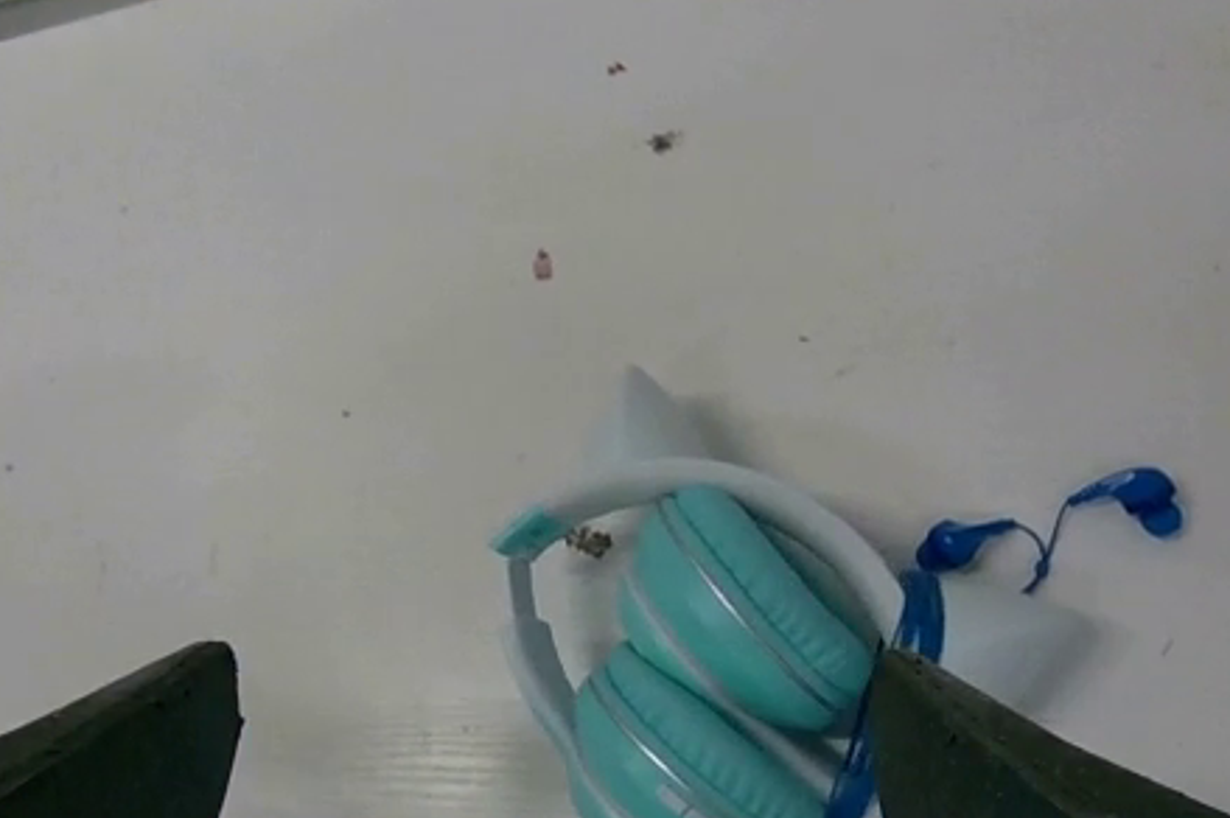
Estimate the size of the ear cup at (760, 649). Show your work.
Physical span ≈ 8.3 cm
Opposite edges: (642, 531), (834, 723)
Span in the image = √((834 - 642)² + (723 - 531)²) = 272 px
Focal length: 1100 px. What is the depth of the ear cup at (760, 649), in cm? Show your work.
Depth = focal length · physical span / span in the image = 1100 · 8.3 / 272 = 33.6 cm
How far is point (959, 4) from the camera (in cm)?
42.0
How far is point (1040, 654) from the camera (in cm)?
35.3
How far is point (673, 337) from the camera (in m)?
0.430
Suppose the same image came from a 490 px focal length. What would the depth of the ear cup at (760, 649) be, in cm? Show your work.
Depth = focal length · physical span / span in the image = 490 · 8.3 / 272 = 15.0 cm
